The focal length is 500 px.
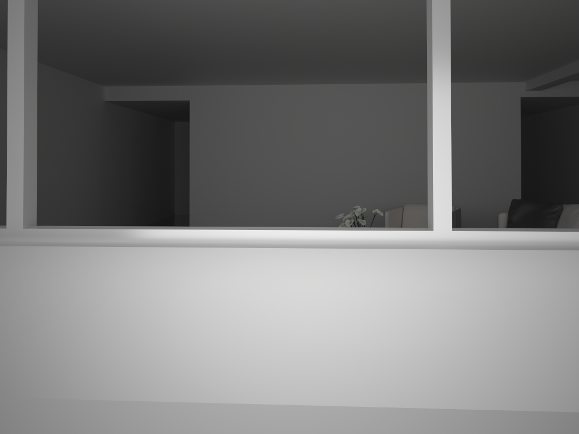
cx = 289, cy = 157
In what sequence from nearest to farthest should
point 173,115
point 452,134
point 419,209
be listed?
point 419,209, point 452,134, point 173,115

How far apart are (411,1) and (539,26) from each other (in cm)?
154

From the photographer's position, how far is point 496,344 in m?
2.48

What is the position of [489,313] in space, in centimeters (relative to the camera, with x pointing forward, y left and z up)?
(249, -100, -78)

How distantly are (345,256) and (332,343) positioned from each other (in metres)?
0.45

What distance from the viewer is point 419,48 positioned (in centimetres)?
550

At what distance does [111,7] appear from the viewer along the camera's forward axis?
4.02 meters

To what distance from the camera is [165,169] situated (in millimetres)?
11330

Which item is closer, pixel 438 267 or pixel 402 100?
pixel 438 267

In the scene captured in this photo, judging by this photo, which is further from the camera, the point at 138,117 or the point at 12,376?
the point at 138,117

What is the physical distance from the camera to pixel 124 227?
2.34 meters

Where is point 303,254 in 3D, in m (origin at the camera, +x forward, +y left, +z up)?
(2.54, -0.07, -0.49)

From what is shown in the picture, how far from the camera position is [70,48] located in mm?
5442

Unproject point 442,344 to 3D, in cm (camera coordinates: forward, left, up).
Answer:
(249, -77, -94)

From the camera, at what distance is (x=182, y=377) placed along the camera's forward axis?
8.42ft

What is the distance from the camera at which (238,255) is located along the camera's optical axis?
256 centimetres

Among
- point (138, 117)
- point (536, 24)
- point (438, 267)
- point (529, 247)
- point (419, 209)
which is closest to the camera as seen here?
point (529, 247)

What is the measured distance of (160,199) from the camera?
1096cm

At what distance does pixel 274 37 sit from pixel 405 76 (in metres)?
2.91

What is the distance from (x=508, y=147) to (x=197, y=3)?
18.7 feet

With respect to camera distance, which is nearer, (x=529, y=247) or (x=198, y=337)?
(x=529, y=247)

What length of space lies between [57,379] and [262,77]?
17.3 feet

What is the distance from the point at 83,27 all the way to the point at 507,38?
4140 mm
